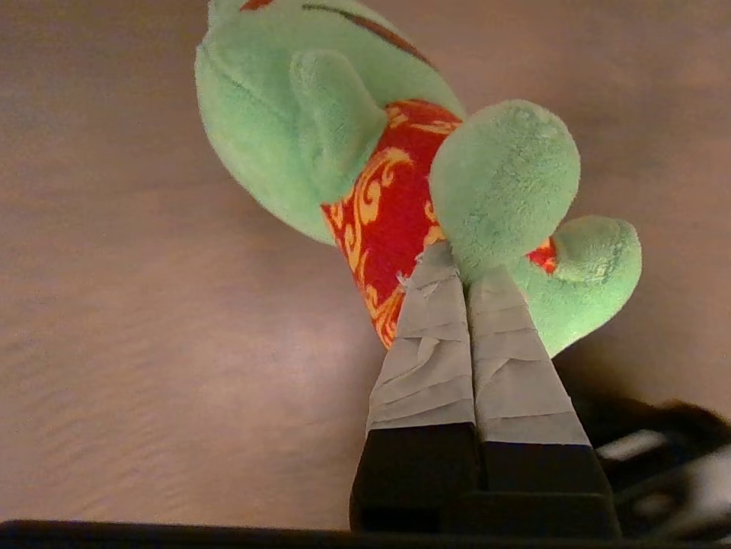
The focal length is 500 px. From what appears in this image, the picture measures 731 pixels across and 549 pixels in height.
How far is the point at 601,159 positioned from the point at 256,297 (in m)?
0.484

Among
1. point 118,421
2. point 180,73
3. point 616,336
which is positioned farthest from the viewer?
point 616,336

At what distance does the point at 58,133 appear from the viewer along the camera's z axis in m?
0.479

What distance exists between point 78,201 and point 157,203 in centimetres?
6.9

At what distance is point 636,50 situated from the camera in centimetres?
60.6

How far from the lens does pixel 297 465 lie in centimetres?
66.7

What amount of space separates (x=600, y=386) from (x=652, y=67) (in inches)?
19.33

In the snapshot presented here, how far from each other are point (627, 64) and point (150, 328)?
663 mm

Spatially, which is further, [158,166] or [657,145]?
[657,145]

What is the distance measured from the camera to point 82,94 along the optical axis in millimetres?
474

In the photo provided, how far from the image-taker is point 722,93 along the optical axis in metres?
0.665

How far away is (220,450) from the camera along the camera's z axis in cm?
62.8

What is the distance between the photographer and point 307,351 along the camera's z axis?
0.616 m

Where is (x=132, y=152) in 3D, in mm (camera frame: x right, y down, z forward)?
(-224, -117, 499)

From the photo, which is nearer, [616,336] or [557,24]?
[557,24]

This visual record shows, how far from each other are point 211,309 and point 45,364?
0.173m

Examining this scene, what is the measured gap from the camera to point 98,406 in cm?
57.3

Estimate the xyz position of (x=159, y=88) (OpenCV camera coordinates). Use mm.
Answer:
(-194, -176, 487)

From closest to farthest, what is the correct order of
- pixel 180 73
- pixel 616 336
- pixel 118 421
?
pixel 180 73
pixel 118 421
pixel 616 336

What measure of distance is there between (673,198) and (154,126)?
0.699 m

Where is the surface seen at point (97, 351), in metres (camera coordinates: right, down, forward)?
(-0.285, 0.083, 0.552)

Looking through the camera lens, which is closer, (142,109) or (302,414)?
(142,109)

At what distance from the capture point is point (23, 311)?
1.707 ft
